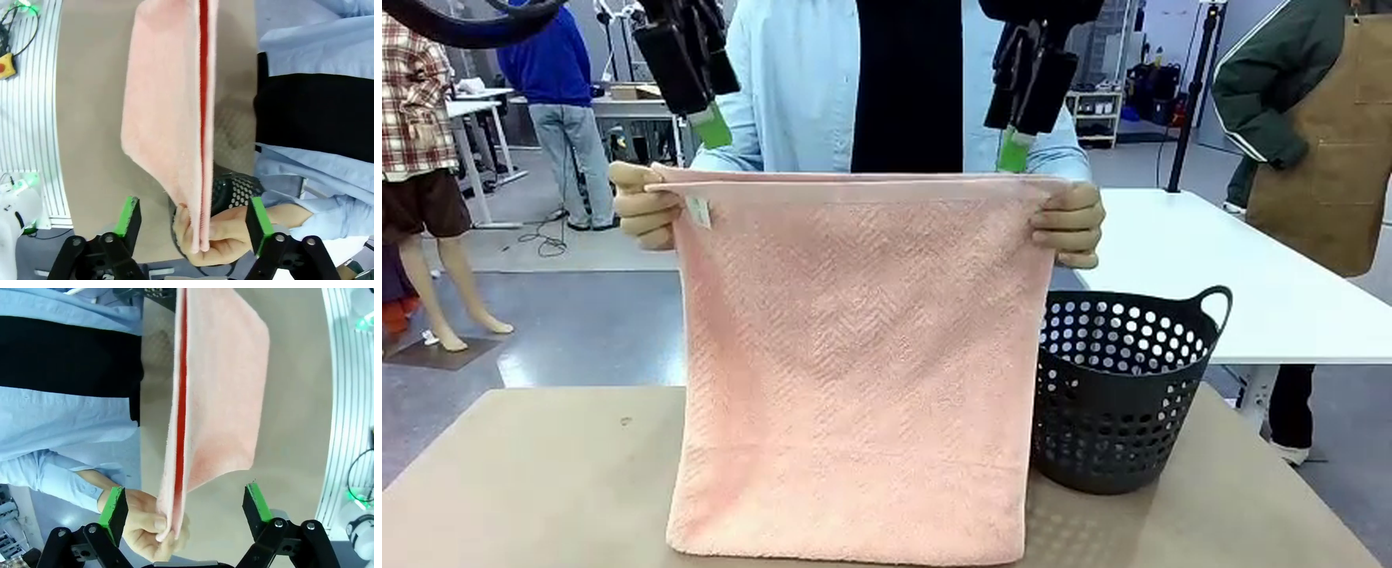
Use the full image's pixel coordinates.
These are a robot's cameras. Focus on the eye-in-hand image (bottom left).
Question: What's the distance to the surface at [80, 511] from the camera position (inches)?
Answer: Roughly 83.9 inches

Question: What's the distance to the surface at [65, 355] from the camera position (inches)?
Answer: Roughly 16.7 inches

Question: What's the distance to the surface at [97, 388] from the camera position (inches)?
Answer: Roughly 20.9 inches

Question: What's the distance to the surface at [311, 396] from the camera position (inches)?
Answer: Roughly 20.1 inches

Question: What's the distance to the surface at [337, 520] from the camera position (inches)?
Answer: Roughly 24.8 inches

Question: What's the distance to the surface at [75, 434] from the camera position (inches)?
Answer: Roughly 19.2 inches

